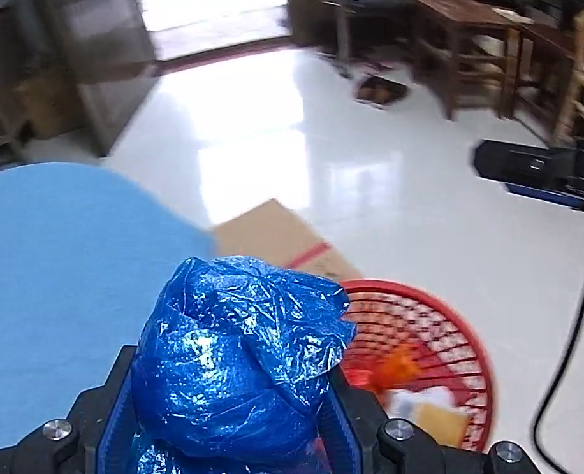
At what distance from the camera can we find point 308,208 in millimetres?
1314

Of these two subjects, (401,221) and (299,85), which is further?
(299,85)

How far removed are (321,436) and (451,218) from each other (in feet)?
4.083

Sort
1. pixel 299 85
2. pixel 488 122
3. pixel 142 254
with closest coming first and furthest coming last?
pixel 142 254 < pixel 488 122 < pixel 299 85

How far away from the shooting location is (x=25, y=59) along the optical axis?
5.833ft

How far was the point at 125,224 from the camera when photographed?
1.362ft

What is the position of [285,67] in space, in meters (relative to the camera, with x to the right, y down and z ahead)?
(-0.009, -1.004, 2.175)

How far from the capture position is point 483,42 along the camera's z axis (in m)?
1.665

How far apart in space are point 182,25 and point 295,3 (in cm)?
86.1

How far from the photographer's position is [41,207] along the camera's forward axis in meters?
0.458

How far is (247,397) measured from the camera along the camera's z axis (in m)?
0.088

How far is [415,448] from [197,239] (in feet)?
1.138

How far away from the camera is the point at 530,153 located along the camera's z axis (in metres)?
0.160

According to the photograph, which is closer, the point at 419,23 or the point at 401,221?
the point at 401,221

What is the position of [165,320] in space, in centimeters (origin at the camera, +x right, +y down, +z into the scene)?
(-3.3, 2.2, 9.7)

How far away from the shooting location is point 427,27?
65.18 inches

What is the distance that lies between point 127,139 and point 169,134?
9.10 inches

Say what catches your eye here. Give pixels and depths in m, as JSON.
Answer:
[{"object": "blue plastic bag", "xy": [241, 392], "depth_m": 0.088}, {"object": "red basket", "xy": [445, 328], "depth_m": 0.383}]
